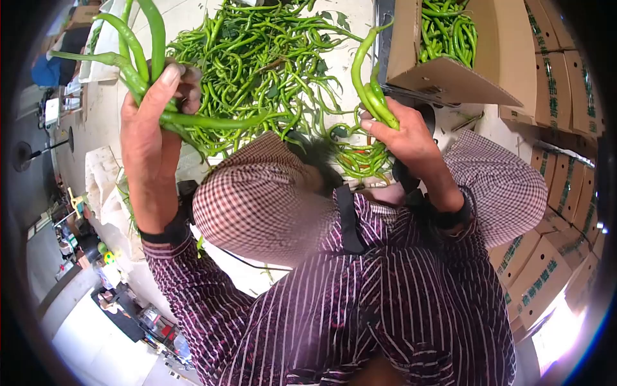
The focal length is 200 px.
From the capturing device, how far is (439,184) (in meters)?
0.212

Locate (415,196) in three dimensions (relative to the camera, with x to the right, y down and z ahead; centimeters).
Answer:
(16.8, 2.3, 28.3)

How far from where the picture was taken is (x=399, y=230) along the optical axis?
32.8cm

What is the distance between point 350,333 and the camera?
157 millimetres

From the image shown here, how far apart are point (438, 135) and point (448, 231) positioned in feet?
1.465

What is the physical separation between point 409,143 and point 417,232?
0.649 feet

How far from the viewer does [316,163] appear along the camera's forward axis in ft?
2.126

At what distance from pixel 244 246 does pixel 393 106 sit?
0.265 meters

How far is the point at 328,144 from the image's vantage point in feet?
2.057

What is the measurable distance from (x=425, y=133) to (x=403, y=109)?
4.3cm

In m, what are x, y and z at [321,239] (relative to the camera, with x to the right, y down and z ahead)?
(0.021, 0.103, 0.346)

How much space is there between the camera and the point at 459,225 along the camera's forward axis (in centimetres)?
23.2

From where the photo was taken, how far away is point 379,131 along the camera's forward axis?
9.61 inches

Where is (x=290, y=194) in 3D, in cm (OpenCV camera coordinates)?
(-2.9, 1.9, 29.3)

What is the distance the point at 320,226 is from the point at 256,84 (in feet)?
1.661

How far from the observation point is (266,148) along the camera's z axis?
39.6 cm

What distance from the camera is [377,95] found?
0.237m
